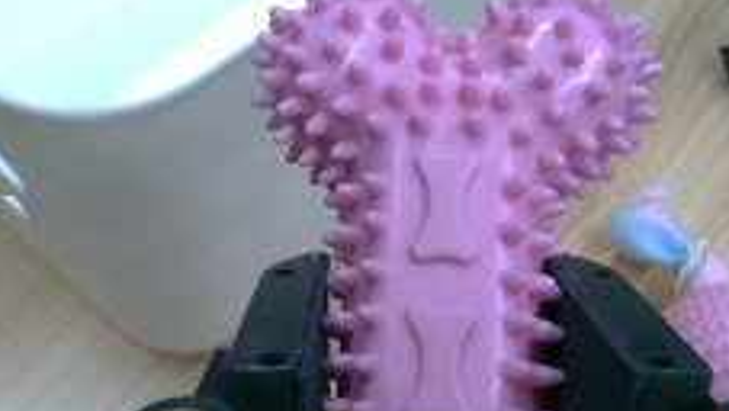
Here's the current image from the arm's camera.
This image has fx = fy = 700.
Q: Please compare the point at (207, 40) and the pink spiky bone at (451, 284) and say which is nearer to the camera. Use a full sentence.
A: Comparing how far the point at (207, 40) and the pink spiky bone at (451, 284) are from the camera, the nearer is the pink spiky bone at (451, 284).
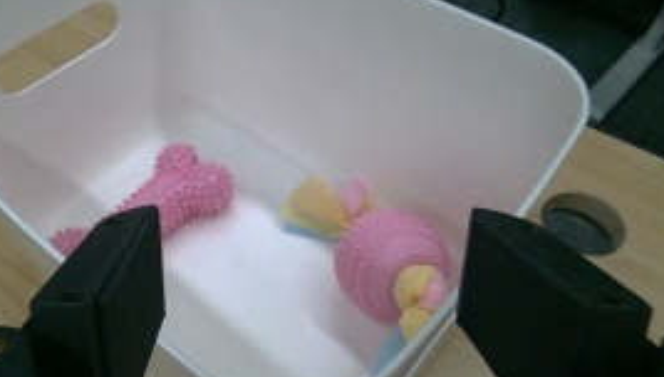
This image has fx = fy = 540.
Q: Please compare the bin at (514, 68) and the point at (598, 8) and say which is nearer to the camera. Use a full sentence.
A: Comparing how far the bin at (514, 68) and the point at (598, 8) are from the camera, the nearer is the bin at (514, 68).
